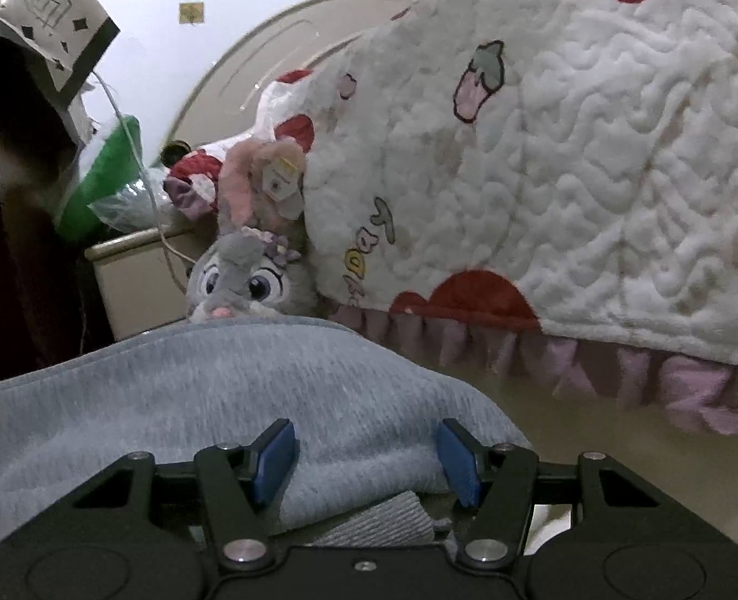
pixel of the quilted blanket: <563, 179>
